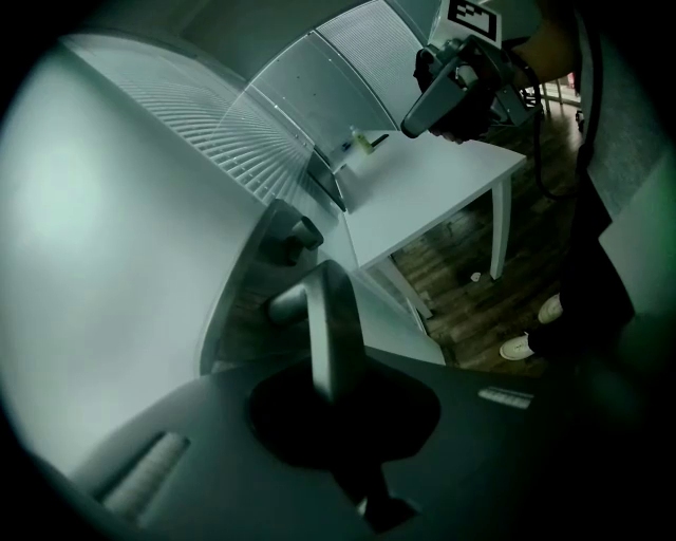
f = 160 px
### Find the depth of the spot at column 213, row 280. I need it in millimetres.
136 mm

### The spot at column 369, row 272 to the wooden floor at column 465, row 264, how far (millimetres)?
822 mm

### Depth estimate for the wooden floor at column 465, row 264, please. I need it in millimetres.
863 mm

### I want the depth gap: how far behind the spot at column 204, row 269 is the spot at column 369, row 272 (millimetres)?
335 mm

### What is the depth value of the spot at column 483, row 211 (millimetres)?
908 mm

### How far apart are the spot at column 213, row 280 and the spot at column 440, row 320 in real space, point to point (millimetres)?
1042 mm

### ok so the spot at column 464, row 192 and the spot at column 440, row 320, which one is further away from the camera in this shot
the spot at column 440, row 320

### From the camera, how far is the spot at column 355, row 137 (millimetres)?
845 mm

